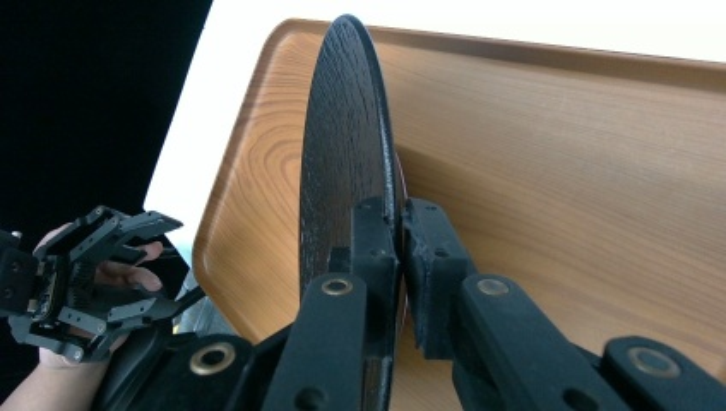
### Checking: how far is the tray at (x=547, y=163) from my camera right now? (in mm) Just the number.
186

### Less than 110 millimeters between the lens and pixel (x=83, y=333)? Yes or no?
No.

### Please determine whether pixel (x=314, y=317) is closer to the camera than pixel (x=690, y=322). Yes or no?
Yes.

### Find the distance between pixel (x=50, y=149) and the camera. (in mm) Just the number.
533

### Estimate depth: pixel (x=276, y=21). (in mm) Just the number.
375

### Need depth of pixel (x=440, y=391) from the camera. (in mm) Just the number.
203

### For this image, determine the depth of pixel (x=559, y=29). (in mm) Just the number.
195

### Distance between pixel (x=440, y=391) and the tray at (x=547, y=163) please
(in mm) Just the number.
134

